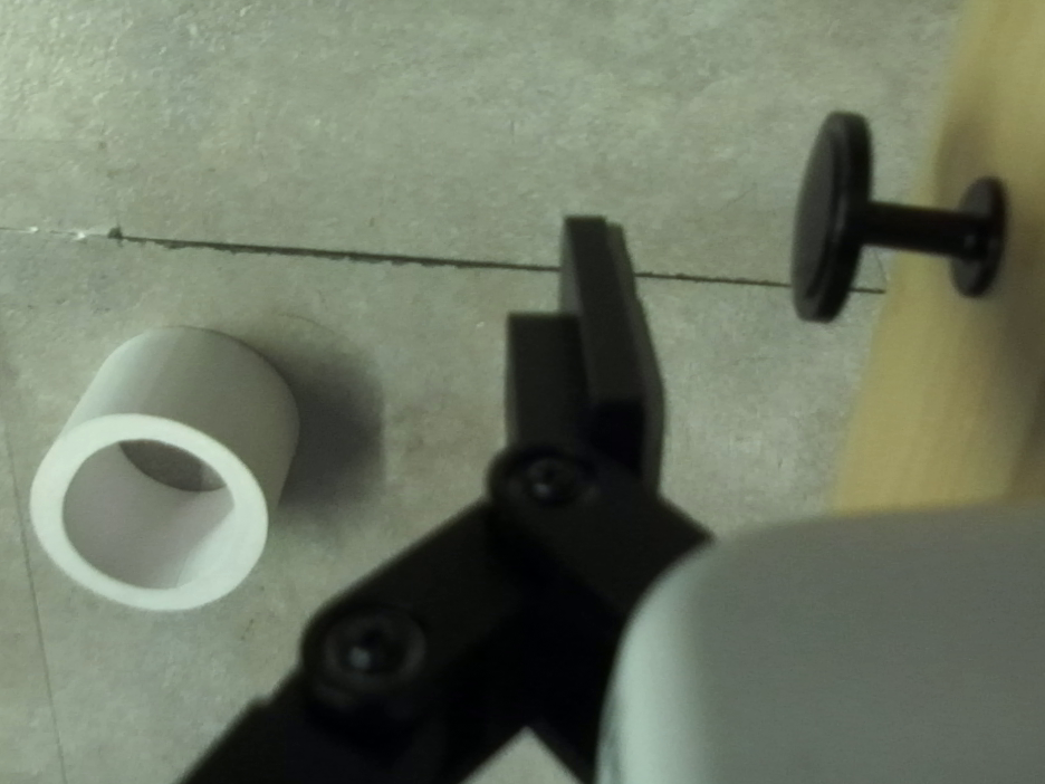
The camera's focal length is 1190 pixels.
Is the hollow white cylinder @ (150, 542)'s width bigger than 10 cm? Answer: No.
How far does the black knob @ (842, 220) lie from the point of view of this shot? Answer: Approx. 15.9 cm.
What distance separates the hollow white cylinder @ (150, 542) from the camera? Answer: Approx. 33.5 cm.
